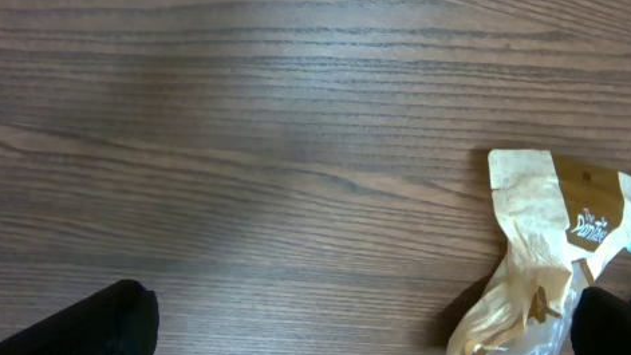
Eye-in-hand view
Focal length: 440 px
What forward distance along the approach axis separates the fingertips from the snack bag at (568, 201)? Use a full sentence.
The snack bag at (568, 201) lies ahead of the gripper tips, along the gripper axis, by 0.17 metres.

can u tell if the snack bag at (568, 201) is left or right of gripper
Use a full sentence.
To center on the snack bag at (568, 201), the arm must translate right.

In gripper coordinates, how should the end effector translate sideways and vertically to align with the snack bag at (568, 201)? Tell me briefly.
Move 0.13 metres right and 0.08 metres down.

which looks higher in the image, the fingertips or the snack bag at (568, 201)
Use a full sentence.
In the image, the snack bag at (568, 201) appears higher than the fingertips.

